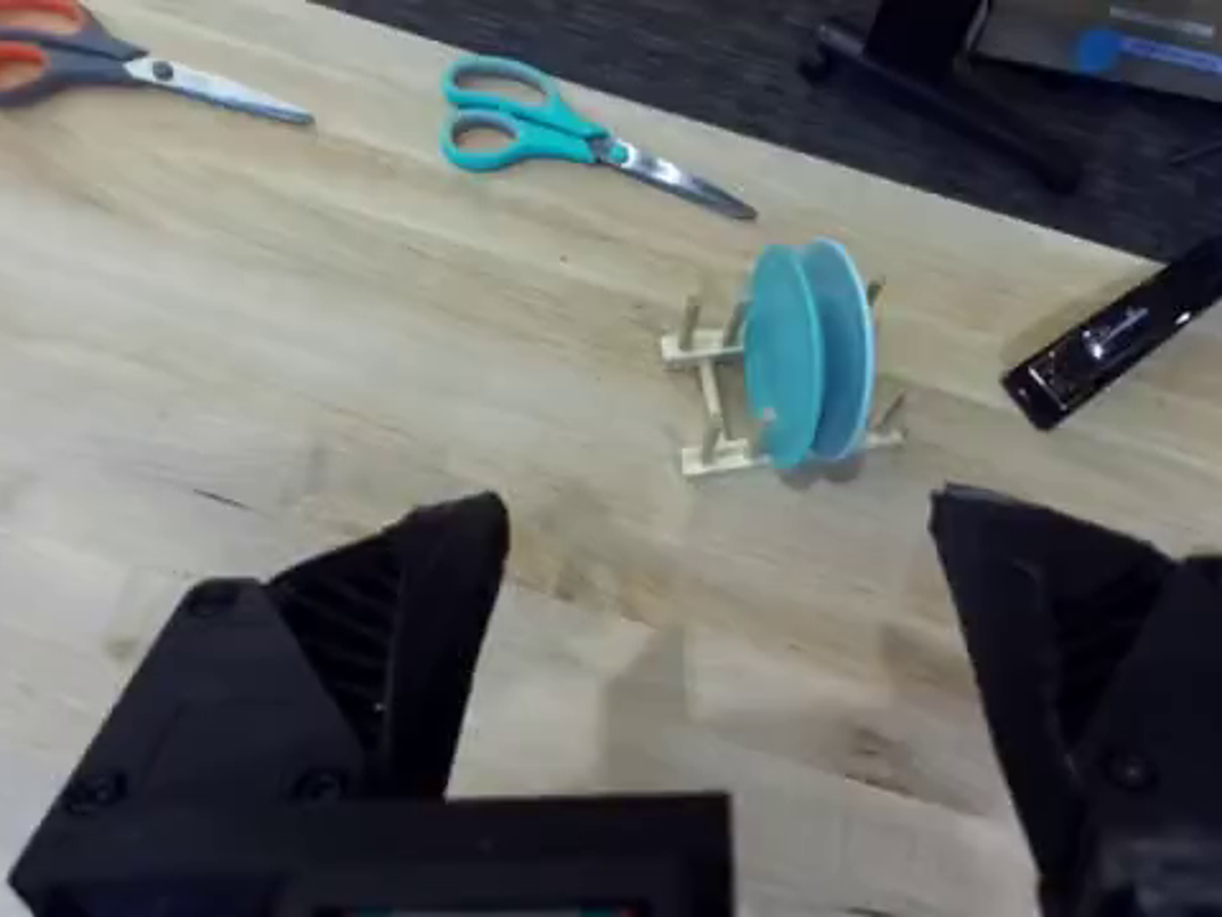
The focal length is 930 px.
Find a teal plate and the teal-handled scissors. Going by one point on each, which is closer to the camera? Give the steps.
Teal plate: at (785, 329), depth ≈ 46.0 cm
Teal-handled scissors: at (553, 136), depth ≈ 57.0 cm
Comparison: 46.0 < 57.0
Closer to the camera: teal plate
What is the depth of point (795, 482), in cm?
52.8
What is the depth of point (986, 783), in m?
0.486
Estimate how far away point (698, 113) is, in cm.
164.5
